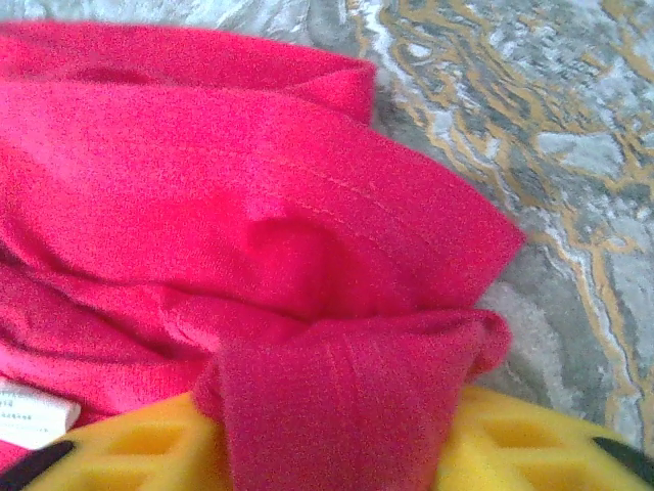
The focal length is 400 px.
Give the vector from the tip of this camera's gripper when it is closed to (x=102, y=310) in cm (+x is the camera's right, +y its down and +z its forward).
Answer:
(-5.9, -1.9, 0.9)

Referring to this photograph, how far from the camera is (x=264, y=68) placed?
9.8cm

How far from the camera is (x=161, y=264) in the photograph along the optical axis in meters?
0.099

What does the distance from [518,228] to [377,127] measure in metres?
0.039

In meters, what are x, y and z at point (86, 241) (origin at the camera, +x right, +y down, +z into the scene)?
(-0.063, -0.001, 0.104)

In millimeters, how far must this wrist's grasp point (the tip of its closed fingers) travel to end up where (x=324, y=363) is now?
33

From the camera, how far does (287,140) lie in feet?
0.275

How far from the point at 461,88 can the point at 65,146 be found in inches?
3.74

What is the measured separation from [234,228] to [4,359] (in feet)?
0.232

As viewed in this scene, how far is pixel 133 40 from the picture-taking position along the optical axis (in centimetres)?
10.7

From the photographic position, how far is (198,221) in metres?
0.095

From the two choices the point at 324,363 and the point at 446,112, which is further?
the point at 446,112

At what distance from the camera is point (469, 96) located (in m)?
0.088

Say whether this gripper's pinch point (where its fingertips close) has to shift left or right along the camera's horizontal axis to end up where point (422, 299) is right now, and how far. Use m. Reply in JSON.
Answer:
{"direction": "right", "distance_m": 0.019}

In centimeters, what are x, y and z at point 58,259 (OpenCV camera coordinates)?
(-7.3, 0.4, 10.7)

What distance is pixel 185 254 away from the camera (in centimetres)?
9.7

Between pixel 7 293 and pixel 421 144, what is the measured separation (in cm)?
11.4

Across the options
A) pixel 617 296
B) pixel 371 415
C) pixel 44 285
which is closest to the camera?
pixel 371 415

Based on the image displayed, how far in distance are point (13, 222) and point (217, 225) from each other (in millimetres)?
62

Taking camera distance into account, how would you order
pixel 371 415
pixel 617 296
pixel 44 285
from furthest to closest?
1. pixel 44 285
2. pixel 617 296
3. pixel 371 415

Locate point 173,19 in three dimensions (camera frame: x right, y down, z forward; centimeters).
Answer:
(-4.4, -6.4, 11.3)

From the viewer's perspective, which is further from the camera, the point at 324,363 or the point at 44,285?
the point at 44,285

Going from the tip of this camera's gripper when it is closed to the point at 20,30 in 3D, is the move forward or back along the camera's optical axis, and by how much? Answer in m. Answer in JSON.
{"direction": "forward", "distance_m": 0.023}

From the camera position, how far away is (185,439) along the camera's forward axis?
65mm

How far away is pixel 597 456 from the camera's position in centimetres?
5.8
